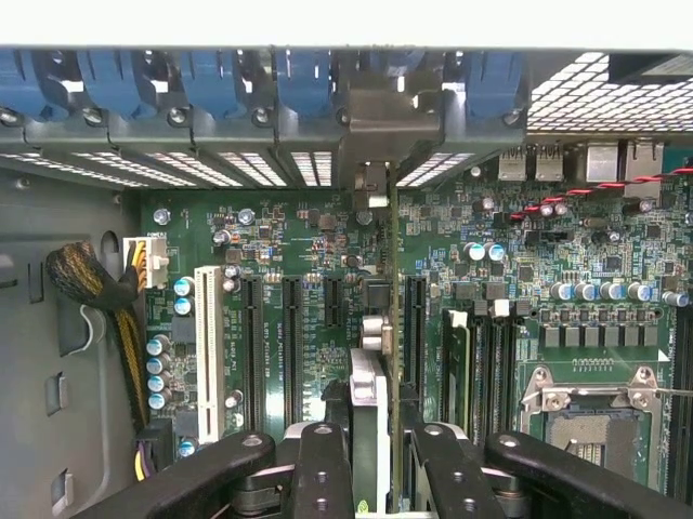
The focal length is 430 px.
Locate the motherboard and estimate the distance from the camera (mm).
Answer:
(302, 233), 214 mm

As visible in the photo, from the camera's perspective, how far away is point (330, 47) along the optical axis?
6.4 centimetres

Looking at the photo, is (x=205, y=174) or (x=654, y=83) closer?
(x=654, y=83)

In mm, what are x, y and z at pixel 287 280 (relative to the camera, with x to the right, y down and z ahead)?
(-29, 8, 211)

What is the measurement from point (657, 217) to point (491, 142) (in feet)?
0.55

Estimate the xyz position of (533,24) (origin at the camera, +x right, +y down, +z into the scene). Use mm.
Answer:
(28, -37, 64)

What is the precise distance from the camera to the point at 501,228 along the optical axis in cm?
21.7

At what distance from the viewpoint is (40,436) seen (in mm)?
149

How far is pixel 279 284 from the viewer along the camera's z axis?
8.49 inches

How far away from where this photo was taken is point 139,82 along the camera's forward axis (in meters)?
0.09

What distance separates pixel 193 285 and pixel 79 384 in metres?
0.06

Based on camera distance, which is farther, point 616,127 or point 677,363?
point 677,363

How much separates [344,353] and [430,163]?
11.5 centimetres

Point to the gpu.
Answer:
(381, 367)

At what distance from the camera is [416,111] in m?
0.10

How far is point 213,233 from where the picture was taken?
21.3cm

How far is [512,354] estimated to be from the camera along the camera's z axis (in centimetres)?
21.9

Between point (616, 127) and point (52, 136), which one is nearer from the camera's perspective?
point (52, 136)

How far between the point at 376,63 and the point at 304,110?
1.9 cm
